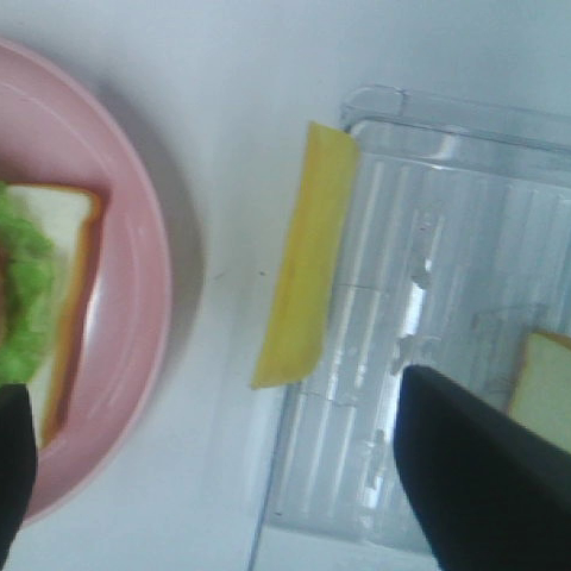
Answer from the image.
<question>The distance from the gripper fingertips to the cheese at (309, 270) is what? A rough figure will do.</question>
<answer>8 cm</answer>
